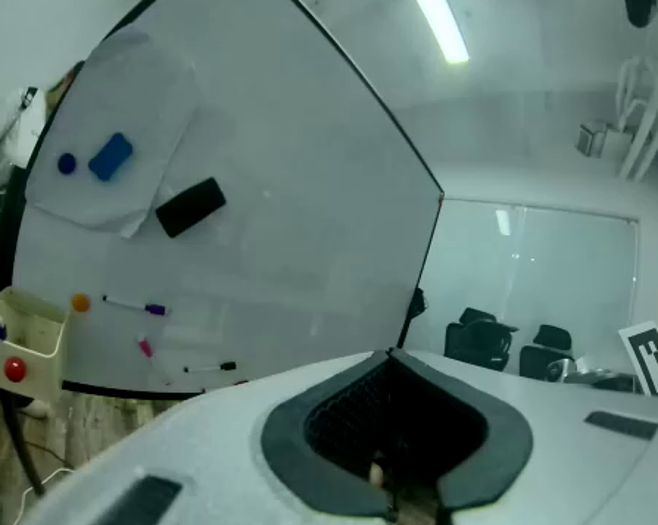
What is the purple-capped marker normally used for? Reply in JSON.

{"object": "purple-capped marker", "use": "writing or drawing"}

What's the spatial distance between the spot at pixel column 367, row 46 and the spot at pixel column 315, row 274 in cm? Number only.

261.4

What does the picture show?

A wide-angle view of a room shows a whiteboard with markers, erasers, paper and round magnets on it, with dark chairs in the background.

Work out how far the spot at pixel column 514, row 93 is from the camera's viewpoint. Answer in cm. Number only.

144.0

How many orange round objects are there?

Just one

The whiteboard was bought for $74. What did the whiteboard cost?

The whiteboard cost $74.

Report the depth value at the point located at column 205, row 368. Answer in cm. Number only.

44.7

